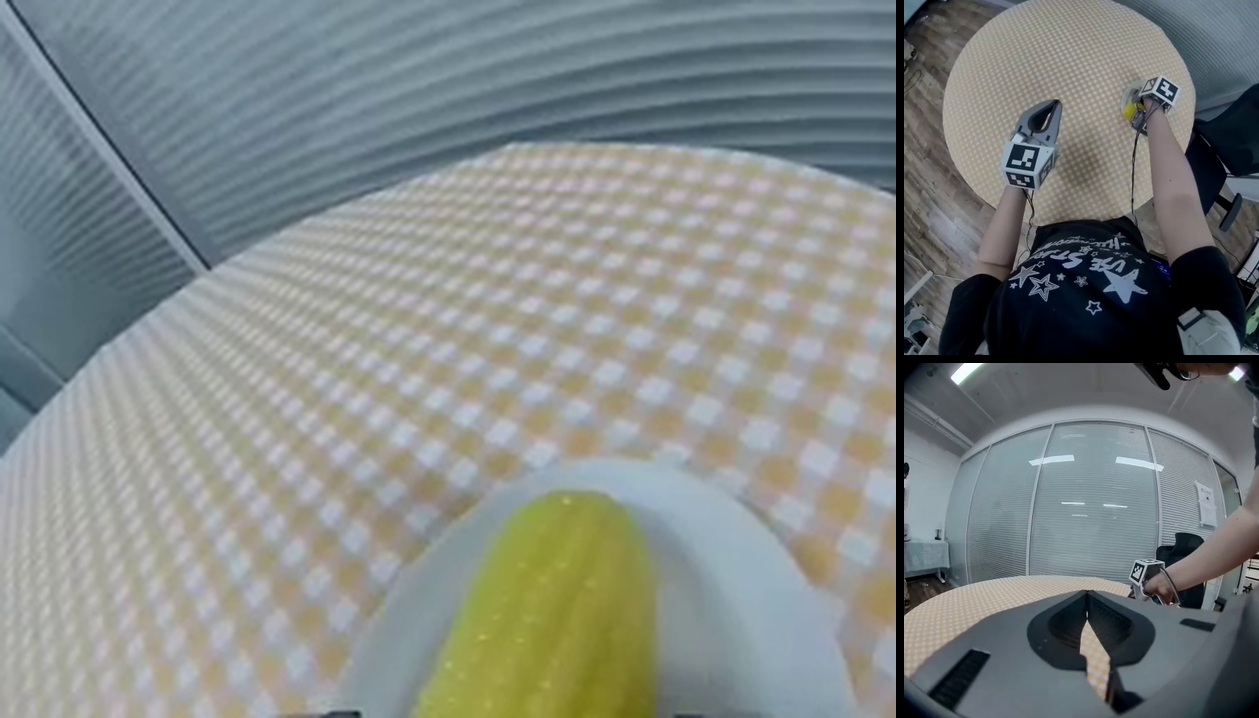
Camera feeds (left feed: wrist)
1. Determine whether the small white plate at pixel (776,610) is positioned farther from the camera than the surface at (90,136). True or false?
False
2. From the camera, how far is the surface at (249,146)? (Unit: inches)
Approx. 23.7 inches
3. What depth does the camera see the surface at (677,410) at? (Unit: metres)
Approx. 0.146 metres
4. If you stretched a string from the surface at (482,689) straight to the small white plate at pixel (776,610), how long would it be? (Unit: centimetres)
Approx. 6.4 centimetres
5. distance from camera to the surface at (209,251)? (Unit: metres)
Approx. 0.767 metres
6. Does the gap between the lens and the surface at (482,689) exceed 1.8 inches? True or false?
True
